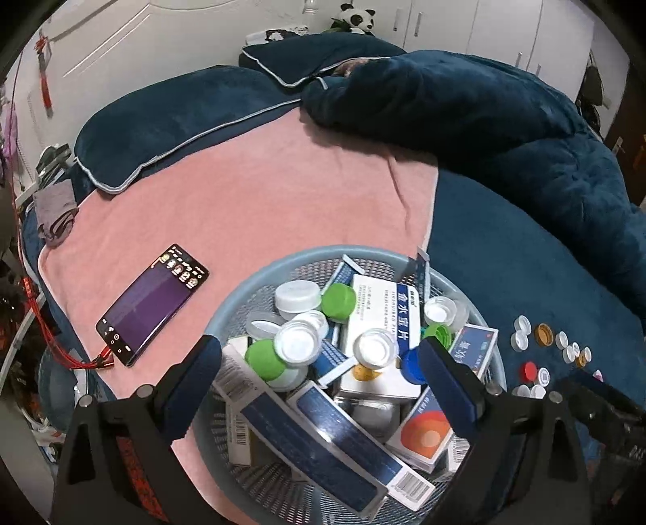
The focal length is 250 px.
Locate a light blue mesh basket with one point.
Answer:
[283, 263]

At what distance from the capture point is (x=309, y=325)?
0.557 ft

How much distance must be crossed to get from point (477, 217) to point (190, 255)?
50.7 cm

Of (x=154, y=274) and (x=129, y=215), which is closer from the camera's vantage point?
(x=154, y=274)

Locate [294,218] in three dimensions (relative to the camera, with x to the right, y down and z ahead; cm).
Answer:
(-3.9, -7.2, 34.9)

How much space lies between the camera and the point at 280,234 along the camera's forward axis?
1.072ft

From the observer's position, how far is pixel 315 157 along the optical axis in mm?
471

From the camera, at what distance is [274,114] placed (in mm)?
572

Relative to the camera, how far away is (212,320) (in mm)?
168

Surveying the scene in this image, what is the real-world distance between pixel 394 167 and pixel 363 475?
519mm

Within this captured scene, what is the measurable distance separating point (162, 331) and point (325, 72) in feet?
2.607

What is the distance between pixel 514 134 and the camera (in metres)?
0.367

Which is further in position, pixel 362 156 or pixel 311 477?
pixel 362 156

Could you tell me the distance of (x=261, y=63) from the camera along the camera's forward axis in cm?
59.9

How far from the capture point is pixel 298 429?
0.109m

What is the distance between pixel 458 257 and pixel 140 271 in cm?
45.4

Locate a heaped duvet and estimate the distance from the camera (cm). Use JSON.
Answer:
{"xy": [505, 121], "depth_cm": 34.7}

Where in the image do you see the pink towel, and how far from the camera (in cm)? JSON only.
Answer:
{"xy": [263, 194], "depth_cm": 37.2}

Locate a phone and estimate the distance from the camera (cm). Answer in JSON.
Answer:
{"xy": [152, 305], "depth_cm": 23.1}

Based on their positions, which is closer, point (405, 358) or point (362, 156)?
point (405, 358)

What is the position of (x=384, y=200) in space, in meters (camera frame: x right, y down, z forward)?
(0.108, -0.119, 0.410)
